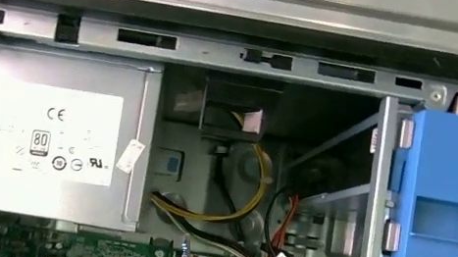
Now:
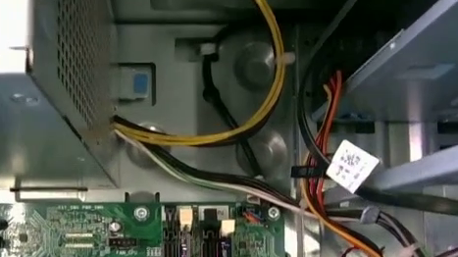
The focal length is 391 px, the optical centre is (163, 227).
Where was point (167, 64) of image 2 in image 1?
[193, 154]
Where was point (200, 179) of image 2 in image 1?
[202, 238]
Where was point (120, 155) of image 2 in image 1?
[150, 210]
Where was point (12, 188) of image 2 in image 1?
[76, 223]
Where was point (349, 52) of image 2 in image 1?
[302, 190]
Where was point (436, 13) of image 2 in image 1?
[339, 196]
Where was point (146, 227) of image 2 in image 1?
out of view
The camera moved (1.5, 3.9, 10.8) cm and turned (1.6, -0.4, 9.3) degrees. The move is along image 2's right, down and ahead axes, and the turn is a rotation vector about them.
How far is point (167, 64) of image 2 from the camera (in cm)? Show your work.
In image 1: (193, 154)
Lens distortion: small
Corrected for the turn = (193, 154) rotated by (-1.6, 0.4, -9.3) degrees = (184, 161)
Shift in y = 161 - 64 = 97 px
Pixels from centre = 161 - 227 = -66 px
Depth = (focal length * move down - pixels from centre * move ahead) / shift = (391 * 3.9 - (-66) * 10.8) / 97 = (1524.9 - (-712.8)) / 97 = 2237.7 / 97 = 23.1 cm
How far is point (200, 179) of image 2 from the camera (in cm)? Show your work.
In image 1: (202, 238)
Lens distortion: small
Corrected for the turn = (202, 238) rotated by (-1.6, 0.4, -9.3) degrees = (207, 242)
Shift in y = 242 - 179 = 63 px
Pixels from centre = 242 - 227 = 15 px
Depth = (focal length * move down - pixels from centre * move ahead) / shift = (391 * 3.9 - 15 * 10.8) / 63 = (1524.9 - 162) / 63 = 1362.9 / 63 = 21.6 cm
